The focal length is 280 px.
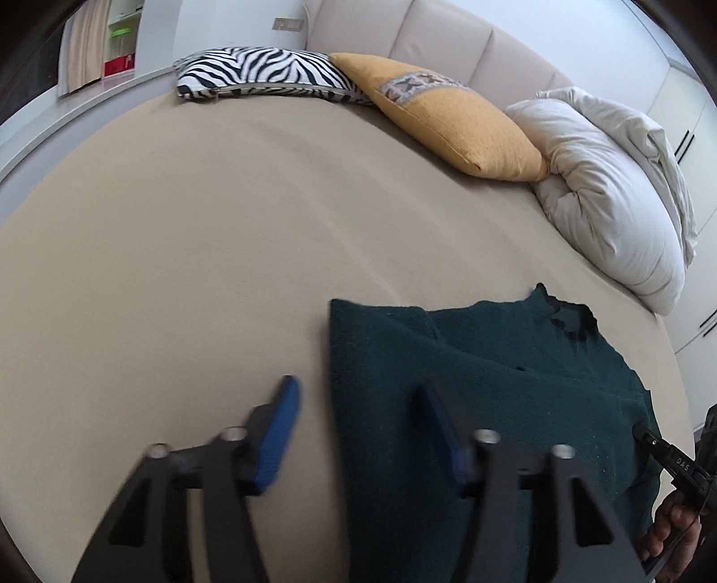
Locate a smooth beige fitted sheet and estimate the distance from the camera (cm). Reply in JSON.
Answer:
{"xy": [188, 250], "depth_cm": 14.2}

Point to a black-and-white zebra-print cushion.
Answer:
(265, 74)

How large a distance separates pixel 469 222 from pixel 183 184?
276 millimetres

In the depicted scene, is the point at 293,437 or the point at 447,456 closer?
the point at 447,456

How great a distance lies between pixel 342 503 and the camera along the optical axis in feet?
0.32

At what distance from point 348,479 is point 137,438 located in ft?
0.32

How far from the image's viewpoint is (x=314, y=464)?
4.16 inches

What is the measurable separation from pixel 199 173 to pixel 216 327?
15.0cm

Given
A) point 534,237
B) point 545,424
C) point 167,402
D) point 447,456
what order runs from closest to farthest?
point 447,456 → point 167,402 → point 545,424 → point 534,237

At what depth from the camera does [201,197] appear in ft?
0.55

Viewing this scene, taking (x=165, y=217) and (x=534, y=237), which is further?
(x=534, y=237)

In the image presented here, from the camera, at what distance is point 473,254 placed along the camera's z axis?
9.13 inches

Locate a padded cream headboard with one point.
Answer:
(429, 40)

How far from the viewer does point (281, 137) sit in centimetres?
25.4

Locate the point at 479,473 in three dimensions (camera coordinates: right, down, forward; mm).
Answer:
(34, 47, 63)

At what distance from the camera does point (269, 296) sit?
5.69 inches

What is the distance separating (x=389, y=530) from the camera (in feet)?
0.30

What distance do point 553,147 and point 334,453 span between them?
64.7 cm

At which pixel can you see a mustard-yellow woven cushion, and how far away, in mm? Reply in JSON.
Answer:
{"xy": [453, 120], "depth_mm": 294}

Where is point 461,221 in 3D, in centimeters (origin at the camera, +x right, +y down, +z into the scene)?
(10.8, -9.1, 26.1)

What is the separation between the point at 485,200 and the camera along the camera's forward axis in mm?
325
